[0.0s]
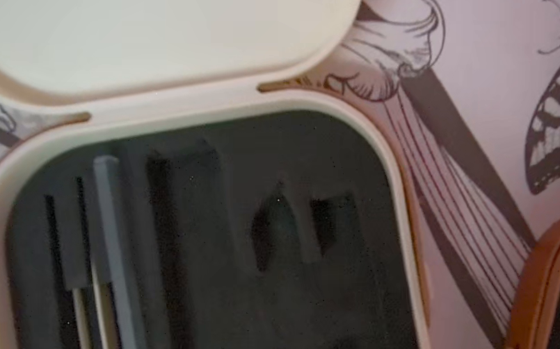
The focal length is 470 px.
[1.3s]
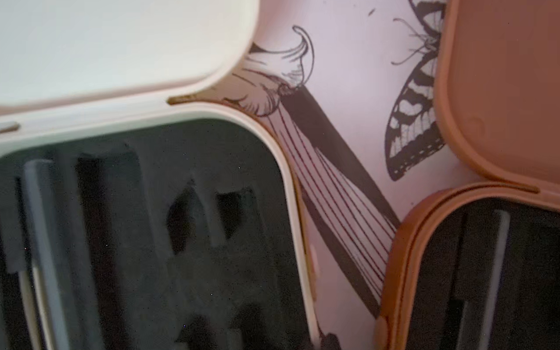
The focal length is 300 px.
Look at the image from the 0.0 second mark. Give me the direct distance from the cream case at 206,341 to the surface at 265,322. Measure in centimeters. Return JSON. {"answer_cm": 1.5}
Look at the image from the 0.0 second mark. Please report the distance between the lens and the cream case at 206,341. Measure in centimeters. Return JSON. {"answer_cm": 12.8}
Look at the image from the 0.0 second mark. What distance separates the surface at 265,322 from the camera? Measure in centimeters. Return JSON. {"answer_cm": 12.7}
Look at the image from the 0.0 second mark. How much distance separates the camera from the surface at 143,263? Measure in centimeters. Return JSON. {"answer_cm": 13.2}
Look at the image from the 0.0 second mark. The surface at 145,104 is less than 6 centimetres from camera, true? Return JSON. {"answer": false}
